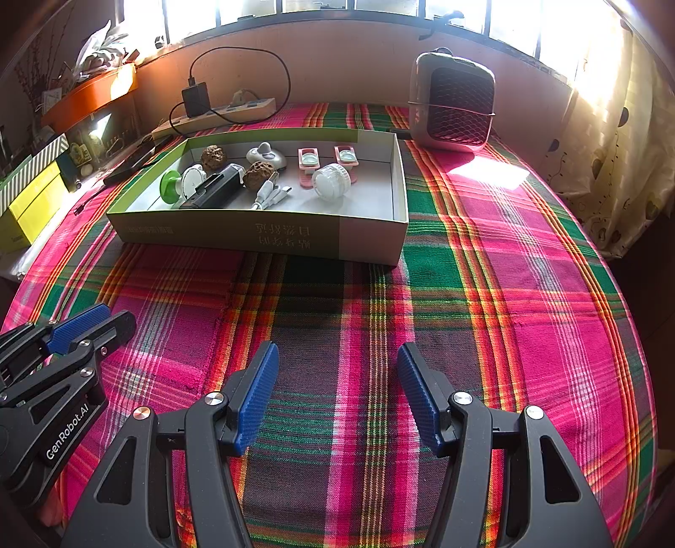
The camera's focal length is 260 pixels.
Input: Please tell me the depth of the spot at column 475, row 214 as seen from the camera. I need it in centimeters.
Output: 20.0 cm
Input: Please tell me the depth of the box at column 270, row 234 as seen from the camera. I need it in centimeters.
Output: 15.2 cm
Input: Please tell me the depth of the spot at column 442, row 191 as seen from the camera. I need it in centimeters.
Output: 21.7 cm
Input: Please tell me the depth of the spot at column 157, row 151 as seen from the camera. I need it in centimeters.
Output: 32.4 cm
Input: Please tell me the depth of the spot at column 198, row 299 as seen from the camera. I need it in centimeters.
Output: 14.5 cm
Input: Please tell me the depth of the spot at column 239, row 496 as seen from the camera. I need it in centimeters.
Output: 8.0 cm
